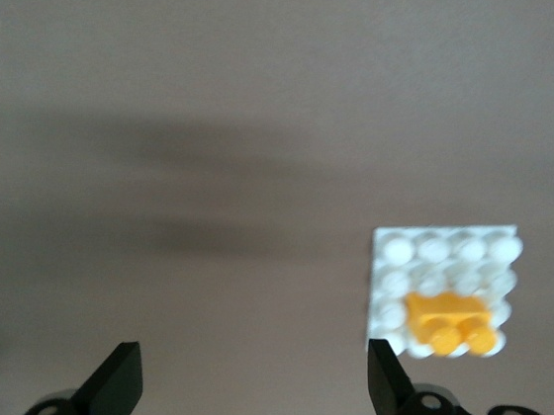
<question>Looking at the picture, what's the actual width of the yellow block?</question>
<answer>2.6 in</answer>
